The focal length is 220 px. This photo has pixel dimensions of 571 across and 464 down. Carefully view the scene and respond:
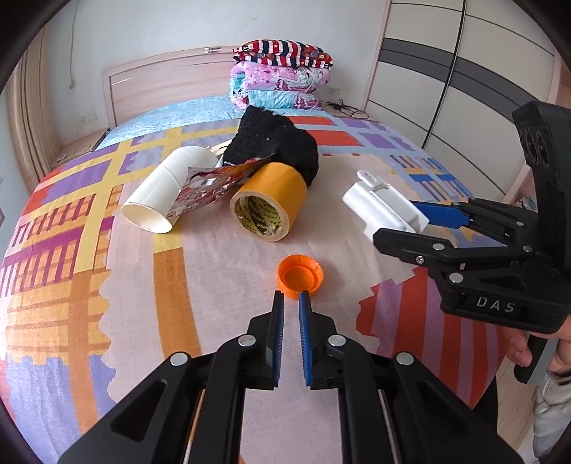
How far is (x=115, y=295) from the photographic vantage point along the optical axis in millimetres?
118

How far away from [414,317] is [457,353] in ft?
0.186

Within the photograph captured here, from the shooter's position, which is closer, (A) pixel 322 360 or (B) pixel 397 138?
(A) pixel 322 360

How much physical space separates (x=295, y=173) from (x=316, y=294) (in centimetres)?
9.0

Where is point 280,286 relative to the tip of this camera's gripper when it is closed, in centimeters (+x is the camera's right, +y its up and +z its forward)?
(-0.7, 0.8, 1.0)

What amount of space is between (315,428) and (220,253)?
13.6 cm

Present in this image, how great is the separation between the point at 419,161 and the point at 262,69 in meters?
1.250

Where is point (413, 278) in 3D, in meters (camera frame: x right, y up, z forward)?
(0.107, -0.030, 0.168)

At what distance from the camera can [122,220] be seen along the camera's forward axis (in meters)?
0.161

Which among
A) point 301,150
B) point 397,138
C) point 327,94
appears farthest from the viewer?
point 327,94

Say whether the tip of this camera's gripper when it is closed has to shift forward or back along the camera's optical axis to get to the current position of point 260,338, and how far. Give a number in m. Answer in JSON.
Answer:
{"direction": "back", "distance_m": 0.051}

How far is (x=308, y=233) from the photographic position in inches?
7.19

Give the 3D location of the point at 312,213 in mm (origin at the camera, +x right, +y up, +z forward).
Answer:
(19, 28, 199)

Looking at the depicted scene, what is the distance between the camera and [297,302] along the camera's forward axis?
14.3cm

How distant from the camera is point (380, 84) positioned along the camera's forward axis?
163.6 cm

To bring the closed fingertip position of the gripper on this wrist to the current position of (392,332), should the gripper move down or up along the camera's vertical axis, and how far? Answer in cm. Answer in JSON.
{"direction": "down", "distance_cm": 2.8}

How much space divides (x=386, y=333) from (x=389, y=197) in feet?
0.327

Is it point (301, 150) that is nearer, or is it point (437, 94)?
point (301, 150)

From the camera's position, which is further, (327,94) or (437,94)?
(327,94)

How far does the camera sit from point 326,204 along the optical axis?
0.210 meters

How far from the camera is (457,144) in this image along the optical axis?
3.963 ft

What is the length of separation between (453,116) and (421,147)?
0.447 meters

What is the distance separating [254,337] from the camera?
8.0cm

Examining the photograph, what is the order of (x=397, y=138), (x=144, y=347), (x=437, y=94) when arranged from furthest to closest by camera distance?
1. (x=437, y=94)
2. (x=397, y=138)
3. (x=144, y=347)

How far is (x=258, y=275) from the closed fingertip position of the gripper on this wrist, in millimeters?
33

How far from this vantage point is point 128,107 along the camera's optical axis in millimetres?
1106

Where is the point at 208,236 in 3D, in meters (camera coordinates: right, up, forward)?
(-0.066, 0.007, 0.166)
